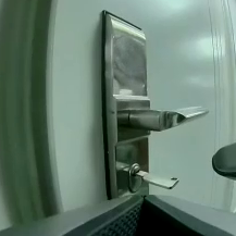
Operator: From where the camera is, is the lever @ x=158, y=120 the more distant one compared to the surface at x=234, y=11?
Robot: No.
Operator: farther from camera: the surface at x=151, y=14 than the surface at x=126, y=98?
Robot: Yes.
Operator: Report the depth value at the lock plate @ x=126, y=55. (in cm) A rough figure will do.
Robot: About 19 centimeters.
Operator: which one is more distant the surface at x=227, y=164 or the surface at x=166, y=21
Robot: The surface at x=166, y=21 is farther.
